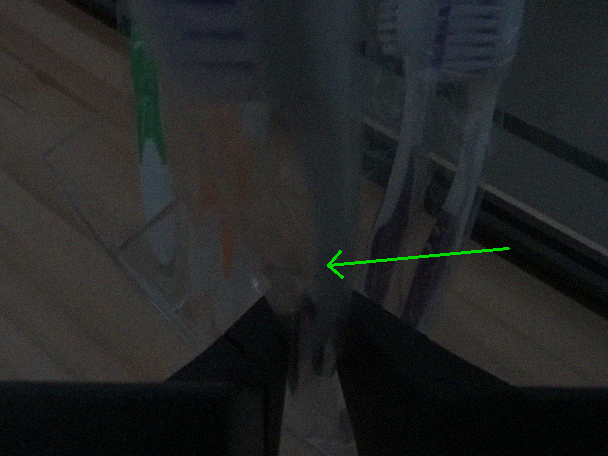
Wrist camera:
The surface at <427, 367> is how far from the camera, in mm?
about 65 millimeters

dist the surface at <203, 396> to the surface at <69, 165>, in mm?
about 259 millimeters

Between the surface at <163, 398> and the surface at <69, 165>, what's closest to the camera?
the surface at <163, 398>

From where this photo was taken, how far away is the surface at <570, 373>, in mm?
about 207 millimeters

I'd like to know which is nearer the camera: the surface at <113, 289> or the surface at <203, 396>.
the surface at <203, 396>

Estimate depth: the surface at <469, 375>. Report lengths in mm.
about 64 millimeters

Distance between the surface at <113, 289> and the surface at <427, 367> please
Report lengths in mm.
about 193 millimeters

